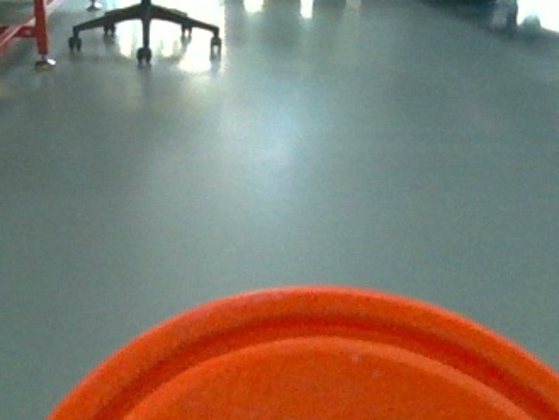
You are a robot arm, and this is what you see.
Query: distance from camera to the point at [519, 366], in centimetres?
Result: 8.1
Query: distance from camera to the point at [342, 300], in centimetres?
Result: 8.2
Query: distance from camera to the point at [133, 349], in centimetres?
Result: 8.3
